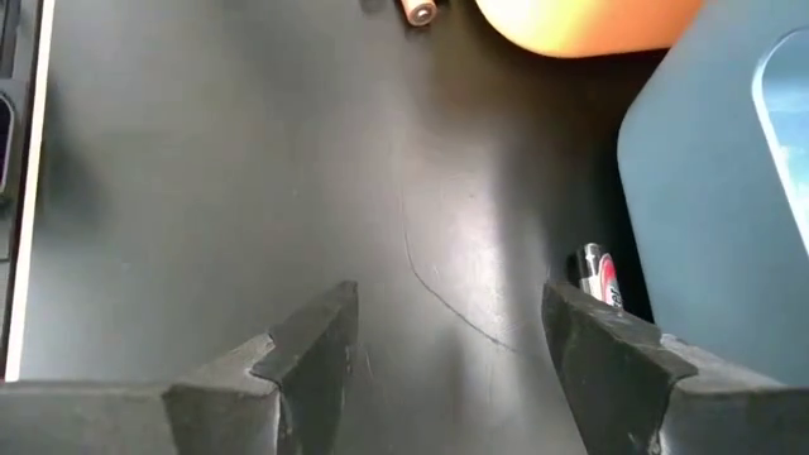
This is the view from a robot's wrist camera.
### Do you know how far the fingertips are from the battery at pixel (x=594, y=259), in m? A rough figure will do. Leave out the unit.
0.08

